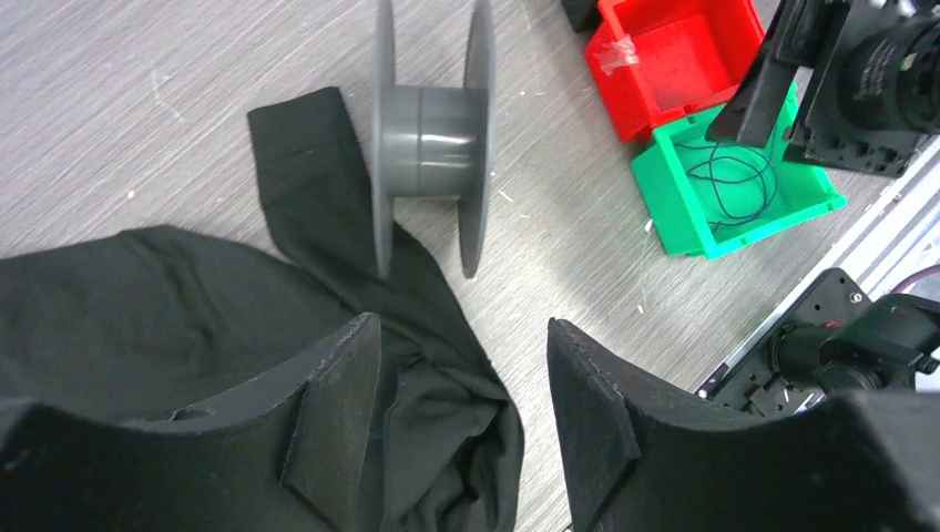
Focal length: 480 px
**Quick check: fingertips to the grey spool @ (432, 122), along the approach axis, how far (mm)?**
197

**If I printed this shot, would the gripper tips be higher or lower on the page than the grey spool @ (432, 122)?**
lower

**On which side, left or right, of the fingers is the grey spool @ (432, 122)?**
left

